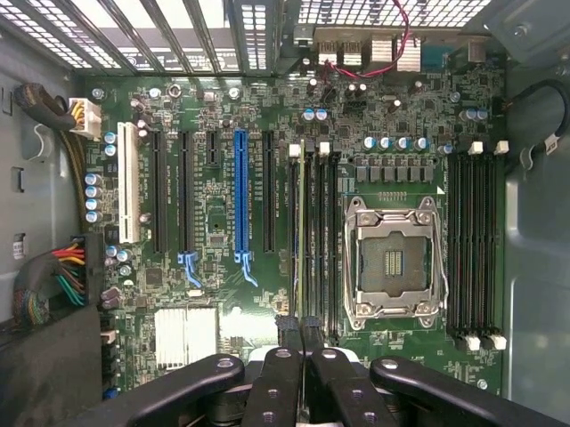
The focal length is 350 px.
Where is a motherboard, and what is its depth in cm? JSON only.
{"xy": [337, 200], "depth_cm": 26.8}
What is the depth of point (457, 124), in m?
0.272
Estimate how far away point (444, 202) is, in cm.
27.3
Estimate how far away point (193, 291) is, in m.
0.265
